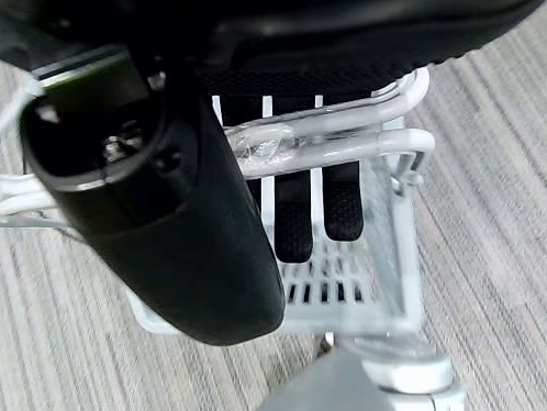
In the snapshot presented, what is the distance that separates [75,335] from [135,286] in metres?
0.720

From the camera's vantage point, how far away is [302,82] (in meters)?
0.076

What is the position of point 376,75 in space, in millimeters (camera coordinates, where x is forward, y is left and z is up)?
(72, -22, 28)

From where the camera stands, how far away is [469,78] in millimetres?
622

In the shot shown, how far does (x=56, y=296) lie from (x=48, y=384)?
164mm

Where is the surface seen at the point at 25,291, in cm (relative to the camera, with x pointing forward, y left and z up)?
(66.2, 49.9, -17.3)

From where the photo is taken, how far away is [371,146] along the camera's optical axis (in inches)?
4.11

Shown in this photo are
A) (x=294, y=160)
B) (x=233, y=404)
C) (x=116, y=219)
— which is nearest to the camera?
(x=116, y=219)

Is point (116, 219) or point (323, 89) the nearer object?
point (116, 219)

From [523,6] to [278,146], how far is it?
0.064 m

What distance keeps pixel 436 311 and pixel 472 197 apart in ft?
0.685

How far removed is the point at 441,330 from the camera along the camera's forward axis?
1.835 feet

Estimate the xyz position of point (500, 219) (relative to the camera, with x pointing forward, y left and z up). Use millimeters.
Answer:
(579, -391, -23)

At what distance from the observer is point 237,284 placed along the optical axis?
7.0 cm

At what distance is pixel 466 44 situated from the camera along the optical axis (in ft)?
0.207

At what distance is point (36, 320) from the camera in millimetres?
652

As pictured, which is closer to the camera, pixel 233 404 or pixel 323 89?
pixel 323 89

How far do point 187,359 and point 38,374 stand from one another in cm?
29.8

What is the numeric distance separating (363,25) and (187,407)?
69.4 cm

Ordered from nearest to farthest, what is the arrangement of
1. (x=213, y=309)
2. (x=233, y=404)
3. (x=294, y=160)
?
1. (x=213, y=309)
2. (x=294, y=160)
3. (x=233, y=404)

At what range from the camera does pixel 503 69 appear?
618mm

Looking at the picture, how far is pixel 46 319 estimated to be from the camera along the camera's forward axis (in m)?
0.651

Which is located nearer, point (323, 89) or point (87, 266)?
point (323, 89)
